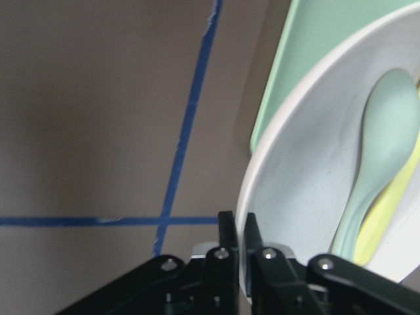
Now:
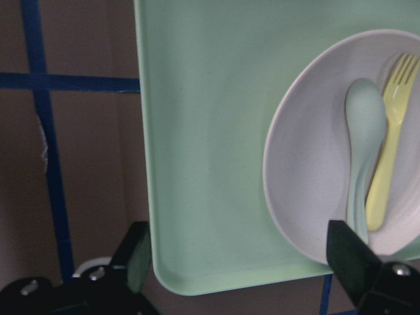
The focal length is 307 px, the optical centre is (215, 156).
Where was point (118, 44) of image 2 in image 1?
out of view
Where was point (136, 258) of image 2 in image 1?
on the gripper
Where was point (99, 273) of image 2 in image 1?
on the gripper
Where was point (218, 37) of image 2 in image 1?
out of view
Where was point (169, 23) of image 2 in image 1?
out of view
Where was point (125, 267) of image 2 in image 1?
on the gripper
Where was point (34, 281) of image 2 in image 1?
on the gripper
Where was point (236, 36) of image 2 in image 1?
out of view
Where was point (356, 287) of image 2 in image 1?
on the gripper
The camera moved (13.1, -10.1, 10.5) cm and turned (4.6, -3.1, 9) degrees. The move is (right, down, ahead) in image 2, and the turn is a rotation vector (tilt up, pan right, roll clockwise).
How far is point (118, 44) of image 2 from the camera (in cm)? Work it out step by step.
Same point in image 1: out of view, so can't triangulate
Depth by eye ≈ 18.8 cm
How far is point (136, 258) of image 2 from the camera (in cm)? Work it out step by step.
Same point in image 1: it moves with the camera, so can't triangulate
Depth by eye ≈ 12.6 cm
